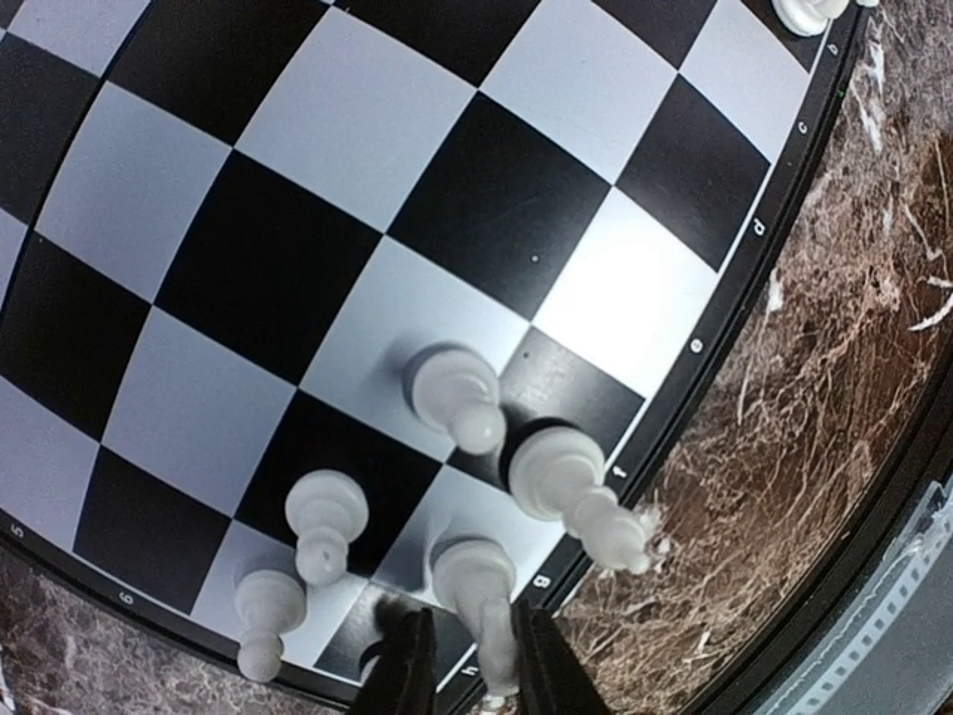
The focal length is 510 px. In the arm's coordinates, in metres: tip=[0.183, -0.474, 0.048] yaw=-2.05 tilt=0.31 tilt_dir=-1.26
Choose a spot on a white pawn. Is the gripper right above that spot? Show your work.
White pawn: at (325, 505)
Spot straight below the gripper: (475, 630)
Offset right in the image ≈ -0.026 m
Offset up in the image ≈ 0.029 m
Image right, in the arm's axes = (cos(yaw), sin(yaw)) = (cos(-2.05), sin(-2.05)) = (-0.461, -0.887)
Image up, in the arm's axes = (-sin(yaw), cos(yaw)) = (0.887, -0.461)
Move = offset right × image right + offset up × image up = -0.026 × (-0.461, -0.887) + 0.029 × (0.887, -0.461) = (0.038, 0.010) m
Goal = tip + move = (0.183, -0.474) + (0.038, 0.010) = (0.221, -0.464) m
Distance to move = √(0.038² + 0.010²) = 0.039 m
Lined up (within 0.02 m)? 0.039 ≥ 0.02, so no
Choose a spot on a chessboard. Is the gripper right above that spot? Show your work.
Chessboard: at (265, 200)
Spot straight below the gripper: (475, 630)
Offset right in the image ≈ -0.033 m
Offset up in the image ≈ 0.083 m
Image right, in the arm's axes = (cos(yaw), sin(yaw)) = (cos(-2.05), sin(-2.05)) = (-0.461, -0.887)
Image up, in the arm's axes = (-sin(yaw), cos(yaw)) = (0.887, -0.461)
Move = offset right × image right + offset up × image up = -0.033 × (-0.461, -0.887) + 0.083 × (0.887, -0.461) = (0.089, -0.009) m
Goal = tip + move = (0.183, -0.474) + (0.089, -0.009) = (0.272, -0.483) m
Distance to move = √(0.089² + (-0.009)²) = 0.089 m
Lined up (within 0.02 m)? 0.089 ≥ 0.02, so no
